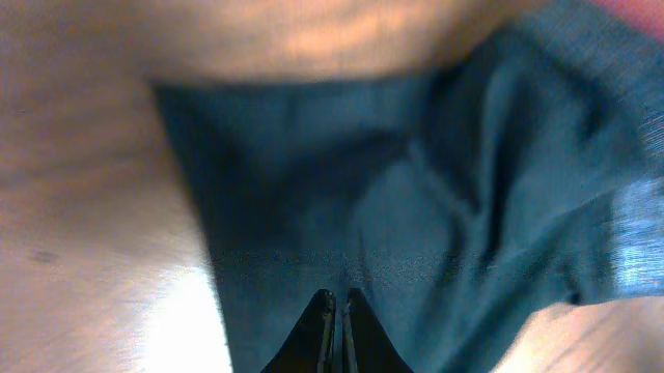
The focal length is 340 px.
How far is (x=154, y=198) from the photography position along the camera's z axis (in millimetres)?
158

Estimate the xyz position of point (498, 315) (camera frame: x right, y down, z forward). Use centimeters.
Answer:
(10.6, 8.3, 21.8)

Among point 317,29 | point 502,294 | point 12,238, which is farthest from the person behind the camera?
point 502,294

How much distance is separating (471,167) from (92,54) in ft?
0.645

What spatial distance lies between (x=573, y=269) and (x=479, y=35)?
7.06 inches

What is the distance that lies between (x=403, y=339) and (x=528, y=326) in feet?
0.344

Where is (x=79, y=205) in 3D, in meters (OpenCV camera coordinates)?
(-0.113, 0.008, 0.148)

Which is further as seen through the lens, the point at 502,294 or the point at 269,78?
the point at 502,294

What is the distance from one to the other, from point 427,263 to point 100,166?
173mm

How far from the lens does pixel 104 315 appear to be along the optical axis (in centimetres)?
15.0

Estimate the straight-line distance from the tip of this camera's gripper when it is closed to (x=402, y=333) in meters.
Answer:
0.115

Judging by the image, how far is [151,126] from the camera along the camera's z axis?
157mm

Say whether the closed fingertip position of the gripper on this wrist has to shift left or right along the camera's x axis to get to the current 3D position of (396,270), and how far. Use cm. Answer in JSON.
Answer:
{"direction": "right", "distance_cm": 3.6}

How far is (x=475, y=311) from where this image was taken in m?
0.213

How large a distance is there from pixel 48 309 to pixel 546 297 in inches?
11.26

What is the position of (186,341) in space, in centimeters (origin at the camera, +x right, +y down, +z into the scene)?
(-7.2, 7.4, 16.1)

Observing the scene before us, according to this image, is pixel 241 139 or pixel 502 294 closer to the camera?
pixel 241 139

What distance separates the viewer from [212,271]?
0.166 meters

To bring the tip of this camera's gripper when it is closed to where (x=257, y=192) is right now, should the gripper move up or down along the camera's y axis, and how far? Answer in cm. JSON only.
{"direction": "up", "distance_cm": 3.1}

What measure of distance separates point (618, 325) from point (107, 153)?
1.205 ft

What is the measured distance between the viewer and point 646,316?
0.273 m

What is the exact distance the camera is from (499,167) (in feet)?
0.621

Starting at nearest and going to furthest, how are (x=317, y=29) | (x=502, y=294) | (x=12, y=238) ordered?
(x=12, y=238) → (x=317, y=29) → (x=502, y=294)

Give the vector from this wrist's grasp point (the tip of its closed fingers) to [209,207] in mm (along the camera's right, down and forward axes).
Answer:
(-61, -24, 70)

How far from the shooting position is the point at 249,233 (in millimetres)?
171

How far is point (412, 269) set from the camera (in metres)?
0.191
